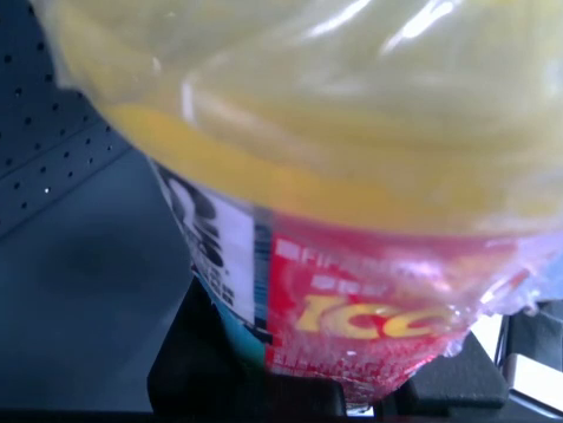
closer: the spot at <78, 188> or the spot at <24, 136>	The spot at <24, 136>
the spot at <7, 303> → the spot at <7, 299> length	3 mm
the spot at <7, 303> depth	276 mm
est. distance the spot at <24, 136> to the spot at <4, 78>	48 mm
viewer distance to the spot at <4, 78>	254 mm
distance camera to the spot at <14, 318>	271 mm
the spot at <7, 299> camera distance	278 mm
